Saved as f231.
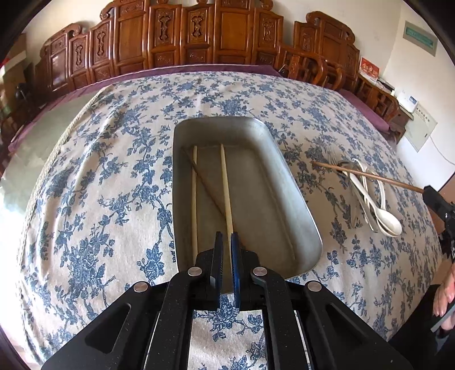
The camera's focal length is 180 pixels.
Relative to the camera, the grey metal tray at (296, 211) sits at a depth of 17.4 cm.
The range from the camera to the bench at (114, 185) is 21.1 cm.
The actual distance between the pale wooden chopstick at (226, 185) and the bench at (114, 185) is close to 16.0 cm.
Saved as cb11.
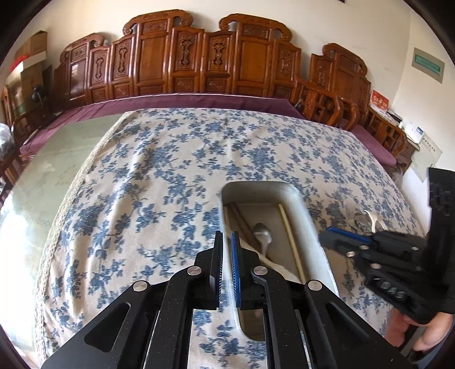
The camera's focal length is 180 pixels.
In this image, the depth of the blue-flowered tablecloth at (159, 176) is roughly 31.9 cm.
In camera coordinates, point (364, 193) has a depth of 36.2 cm.
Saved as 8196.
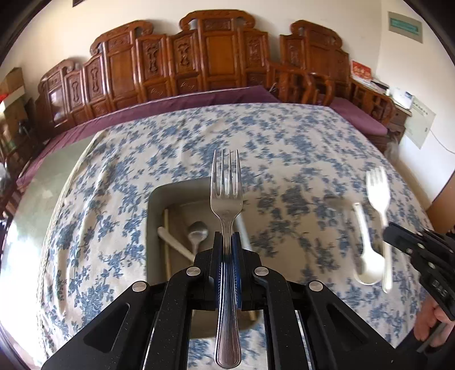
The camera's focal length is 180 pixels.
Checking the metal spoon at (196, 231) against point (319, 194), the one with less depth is the metal spoon at (196, 231).
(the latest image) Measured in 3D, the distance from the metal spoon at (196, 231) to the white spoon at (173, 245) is 4.2 cm.
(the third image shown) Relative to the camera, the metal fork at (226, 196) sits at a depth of 14.2 cm.
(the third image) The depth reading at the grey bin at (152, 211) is 23.7 cm.
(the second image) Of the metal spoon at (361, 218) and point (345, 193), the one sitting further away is point (345, 193).
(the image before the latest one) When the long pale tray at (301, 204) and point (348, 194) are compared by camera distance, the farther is point (348, 194).
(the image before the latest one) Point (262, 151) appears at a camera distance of 41.4 cm.
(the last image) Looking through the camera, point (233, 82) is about 105.0 cm away.
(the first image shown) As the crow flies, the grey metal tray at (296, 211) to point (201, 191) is 11.5 cm.
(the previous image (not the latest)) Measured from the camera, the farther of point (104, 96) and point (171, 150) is point (104, 96).
